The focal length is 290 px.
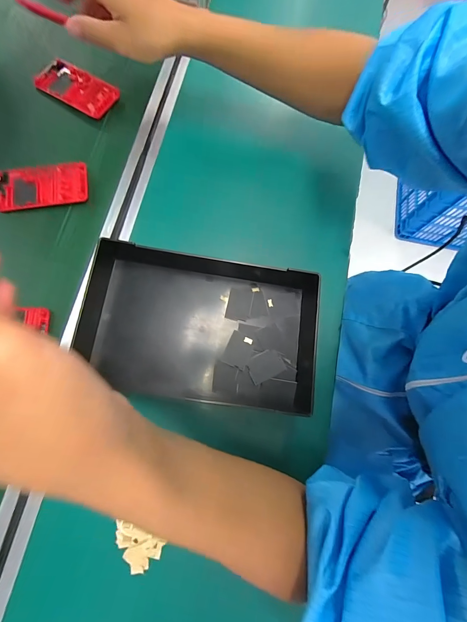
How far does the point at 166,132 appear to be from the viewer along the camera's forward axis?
0.46m

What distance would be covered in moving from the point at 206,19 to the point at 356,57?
0.17 meters

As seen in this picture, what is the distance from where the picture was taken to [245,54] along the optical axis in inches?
13.51

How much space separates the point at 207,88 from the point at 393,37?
0.807 feet

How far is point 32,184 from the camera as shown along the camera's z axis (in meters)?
0.38

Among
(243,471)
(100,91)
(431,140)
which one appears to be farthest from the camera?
(100,91)

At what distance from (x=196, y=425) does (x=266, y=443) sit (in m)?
0.09

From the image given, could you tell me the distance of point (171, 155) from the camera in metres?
0.47

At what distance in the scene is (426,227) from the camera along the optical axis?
1.20 m

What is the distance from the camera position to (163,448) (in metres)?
0.15

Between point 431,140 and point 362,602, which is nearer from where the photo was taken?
point 362,602

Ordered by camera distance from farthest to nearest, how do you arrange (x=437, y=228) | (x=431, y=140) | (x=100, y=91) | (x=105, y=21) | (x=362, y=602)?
(x=437, y=228) → (x=100, y=91) → (x=105, y=21) → (x=431, y=140) → (x=362, y=602)

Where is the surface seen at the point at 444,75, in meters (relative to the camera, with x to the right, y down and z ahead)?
(0.174, -0.194, 0.243)

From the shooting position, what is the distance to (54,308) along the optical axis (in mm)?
721

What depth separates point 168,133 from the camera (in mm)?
458

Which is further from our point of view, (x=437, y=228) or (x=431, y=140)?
(x=437, y=228)

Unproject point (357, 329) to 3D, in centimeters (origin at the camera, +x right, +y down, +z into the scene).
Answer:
(17.8, 2.7, 41.6)

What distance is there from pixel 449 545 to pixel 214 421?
24.1cm

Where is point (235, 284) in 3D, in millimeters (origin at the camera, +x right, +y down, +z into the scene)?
(2, -33, 370)

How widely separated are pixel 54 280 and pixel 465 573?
2.801 feet

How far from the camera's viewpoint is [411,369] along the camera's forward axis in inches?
11.19

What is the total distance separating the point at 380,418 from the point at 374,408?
0.046 feet

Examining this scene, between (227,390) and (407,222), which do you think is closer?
(227,390)
